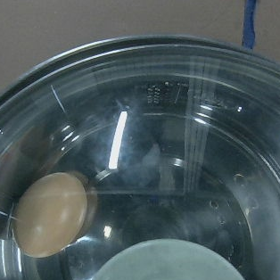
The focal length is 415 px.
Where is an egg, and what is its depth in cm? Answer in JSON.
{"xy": [51, 213], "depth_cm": 25.8}
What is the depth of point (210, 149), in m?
0.272
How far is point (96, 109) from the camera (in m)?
0.239
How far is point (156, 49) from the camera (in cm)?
19.7
